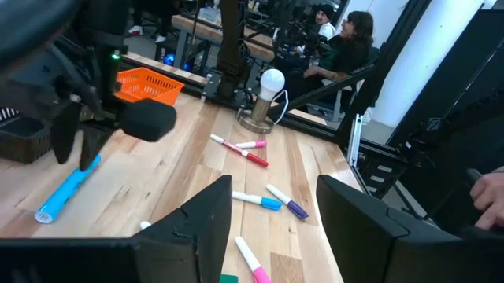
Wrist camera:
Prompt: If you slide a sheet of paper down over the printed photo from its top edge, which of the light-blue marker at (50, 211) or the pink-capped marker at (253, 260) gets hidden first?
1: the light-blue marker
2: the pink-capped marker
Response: 1

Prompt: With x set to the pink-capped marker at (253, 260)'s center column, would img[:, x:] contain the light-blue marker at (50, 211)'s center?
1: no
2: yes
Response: 1

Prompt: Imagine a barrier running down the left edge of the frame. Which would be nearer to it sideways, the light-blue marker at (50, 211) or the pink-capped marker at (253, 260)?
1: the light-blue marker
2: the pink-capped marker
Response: 1

